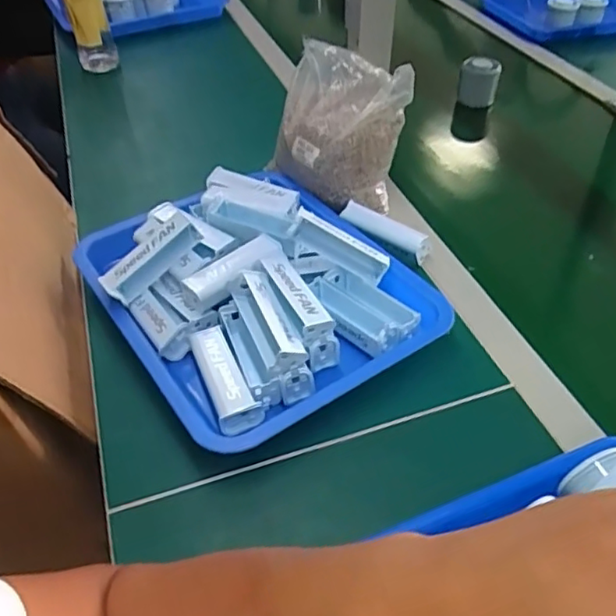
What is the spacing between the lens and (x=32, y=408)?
45.8 cm

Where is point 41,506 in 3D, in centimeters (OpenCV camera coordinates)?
(-22.3, 16.6, 50.5)

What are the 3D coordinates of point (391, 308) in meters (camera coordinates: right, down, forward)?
(0.079, 0.000, 0.577)

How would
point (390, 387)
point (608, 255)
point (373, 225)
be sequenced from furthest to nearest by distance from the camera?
point (608, 255), point (373, 225), point (390, 387)

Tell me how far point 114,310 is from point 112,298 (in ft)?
0.04

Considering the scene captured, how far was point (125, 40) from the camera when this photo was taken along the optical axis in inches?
45.21

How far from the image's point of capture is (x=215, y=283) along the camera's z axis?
54.6 cm

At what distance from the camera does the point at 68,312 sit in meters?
0.58

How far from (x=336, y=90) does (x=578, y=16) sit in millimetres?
733

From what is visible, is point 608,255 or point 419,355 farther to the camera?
point 608,255

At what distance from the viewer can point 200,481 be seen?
1.521ft

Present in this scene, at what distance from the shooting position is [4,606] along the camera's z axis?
10.39 inches

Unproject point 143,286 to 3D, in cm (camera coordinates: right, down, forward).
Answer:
(-15.4, -2.0, 56.5)

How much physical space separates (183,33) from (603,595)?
4.210ft

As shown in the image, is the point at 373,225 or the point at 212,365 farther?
the point at 373,225

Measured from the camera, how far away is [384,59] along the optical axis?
0.72 meters

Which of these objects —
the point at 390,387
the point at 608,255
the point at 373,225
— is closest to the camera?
the point at 390,387

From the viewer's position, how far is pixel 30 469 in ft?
1.58

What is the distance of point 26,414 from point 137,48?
0.88m

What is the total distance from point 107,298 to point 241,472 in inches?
8.17

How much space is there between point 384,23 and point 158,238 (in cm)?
37.4

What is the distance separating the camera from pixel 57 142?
122.9cm
